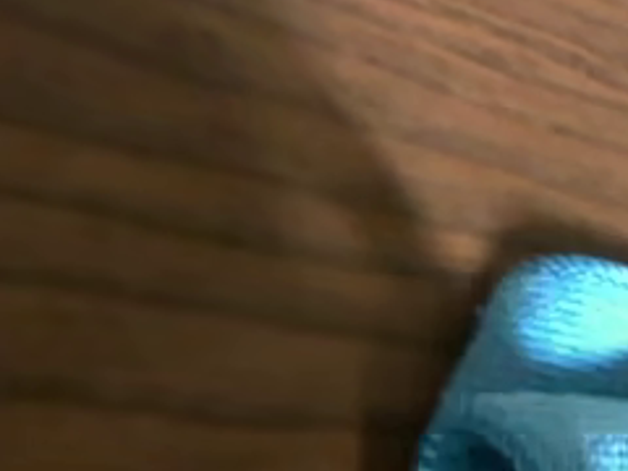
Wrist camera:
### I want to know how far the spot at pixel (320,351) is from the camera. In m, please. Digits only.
0.130

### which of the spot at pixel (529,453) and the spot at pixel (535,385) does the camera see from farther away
spot at pixel (535,385)

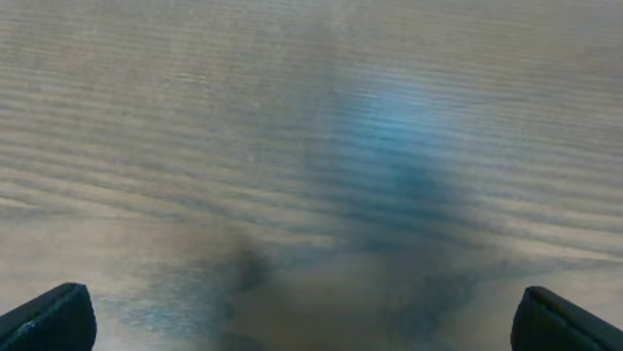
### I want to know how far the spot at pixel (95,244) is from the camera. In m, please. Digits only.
0.201

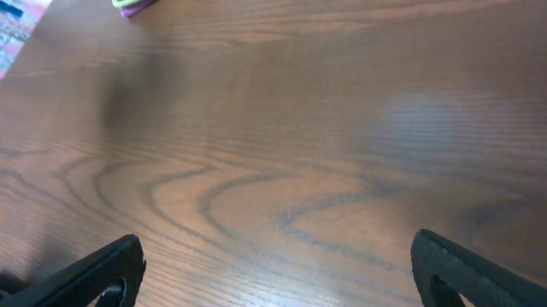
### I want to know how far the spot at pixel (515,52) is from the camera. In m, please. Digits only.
0.229

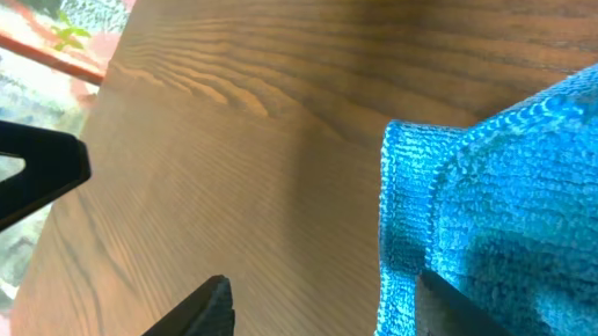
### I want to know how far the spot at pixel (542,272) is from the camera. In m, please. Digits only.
0.097

